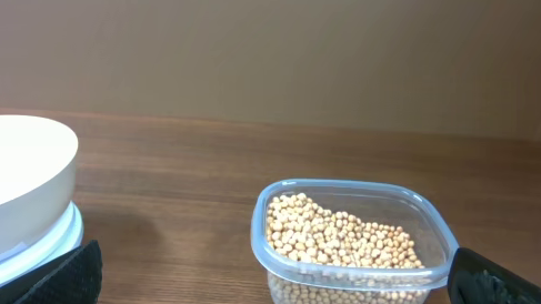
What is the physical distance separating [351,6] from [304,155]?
0.243 meters

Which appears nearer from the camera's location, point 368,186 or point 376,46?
point 368,186

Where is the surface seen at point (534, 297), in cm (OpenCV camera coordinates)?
(5.0, 2.7, 6.8)

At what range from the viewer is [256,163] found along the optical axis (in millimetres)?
510

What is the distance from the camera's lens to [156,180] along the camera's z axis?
1.499ft

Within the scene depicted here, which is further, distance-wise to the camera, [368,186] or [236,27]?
[236,27]

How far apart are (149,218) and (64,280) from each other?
0.328m

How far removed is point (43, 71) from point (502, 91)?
0.780 meters

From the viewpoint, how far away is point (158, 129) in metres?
0.585

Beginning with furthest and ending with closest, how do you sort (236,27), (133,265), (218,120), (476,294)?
1. (218,120)
2. (236,27)
3. (133,265)
4. (476,294)

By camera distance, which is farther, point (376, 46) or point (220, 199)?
point (376, 46)

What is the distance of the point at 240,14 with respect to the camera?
55.0 cm

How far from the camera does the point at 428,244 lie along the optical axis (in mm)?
312

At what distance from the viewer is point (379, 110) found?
62.6 cm

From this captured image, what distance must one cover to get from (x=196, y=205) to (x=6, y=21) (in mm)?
444

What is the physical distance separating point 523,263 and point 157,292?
14.23 inches

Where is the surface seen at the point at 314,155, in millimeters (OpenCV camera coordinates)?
(67, 5, 541)

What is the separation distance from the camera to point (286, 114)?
63.1 cm

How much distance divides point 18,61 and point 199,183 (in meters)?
0.396

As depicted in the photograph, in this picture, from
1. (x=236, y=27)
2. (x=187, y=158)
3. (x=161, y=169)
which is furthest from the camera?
(x=236, y=27)

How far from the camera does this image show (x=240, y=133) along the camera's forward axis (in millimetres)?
594

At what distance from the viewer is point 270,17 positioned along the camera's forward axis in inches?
21.71

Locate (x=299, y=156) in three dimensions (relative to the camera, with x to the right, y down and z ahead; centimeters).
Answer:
(4.3, 0.7, 53.4)
